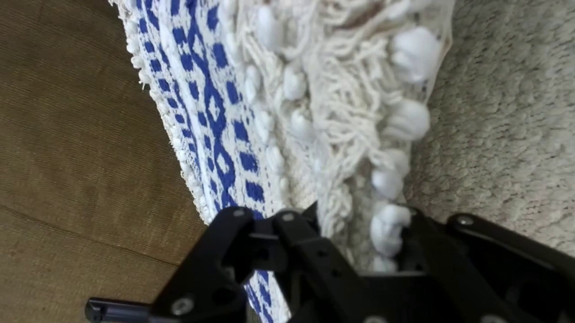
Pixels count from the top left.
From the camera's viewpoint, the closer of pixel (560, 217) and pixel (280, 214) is pixel (280, 214).
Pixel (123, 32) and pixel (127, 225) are 0.312 metres apart.
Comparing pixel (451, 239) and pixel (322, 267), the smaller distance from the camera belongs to pixel (322, 267).
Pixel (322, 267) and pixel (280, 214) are 0.036 metres apart.
